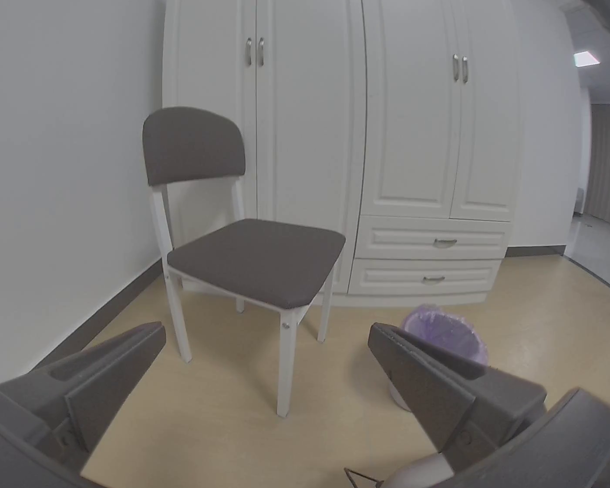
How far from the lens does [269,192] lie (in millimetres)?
834

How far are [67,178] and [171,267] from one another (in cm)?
54.5

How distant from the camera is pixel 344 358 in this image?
0.783 metres

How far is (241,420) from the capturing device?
530 millimetres

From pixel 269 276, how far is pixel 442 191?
792mm

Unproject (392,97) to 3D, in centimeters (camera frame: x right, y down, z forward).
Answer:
(33.8, -51.3, 70.2)

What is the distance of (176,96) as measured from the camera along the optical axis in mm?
668

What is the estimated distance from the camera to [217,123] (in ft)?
1.922

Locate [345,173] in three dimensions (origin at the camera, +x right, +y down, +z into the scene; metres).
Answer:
(0.154, -0.257, 0.811)

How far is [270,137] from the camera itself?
0.752 meters

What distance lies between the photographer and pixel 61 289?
0.496m

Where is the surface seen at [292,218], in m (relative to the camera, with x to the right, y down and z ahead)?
(-0.047, -0.099, 0.878)

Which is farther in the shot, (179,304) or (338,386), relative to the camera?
(338,386)

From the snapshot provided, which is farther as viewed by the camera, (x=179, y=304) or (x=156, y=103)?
(x=156, y=103)

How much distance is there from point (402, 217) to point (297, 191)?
43.2 centimetres

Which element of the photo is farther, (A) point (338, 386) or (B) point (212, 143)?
(A) point (338, 386)

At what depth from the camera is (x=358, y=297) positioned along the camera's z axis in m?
1.037

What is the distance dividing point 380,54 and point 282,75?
0.370m

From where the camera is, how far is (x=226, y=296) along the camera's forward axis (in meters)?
1.042

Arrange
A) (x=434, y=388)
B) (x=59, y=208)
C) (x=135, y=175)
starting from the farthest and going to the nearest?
1. (x=135, y=175)
2. (x=59, y=208)
3. (x=434, y=388)

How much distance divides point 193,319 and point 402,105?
3.856ft

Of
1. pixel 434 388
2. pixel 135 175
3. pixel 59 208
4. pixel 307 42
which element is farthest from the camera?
pixel 135 175

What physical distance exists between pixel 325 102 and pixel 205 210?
0.621 meters
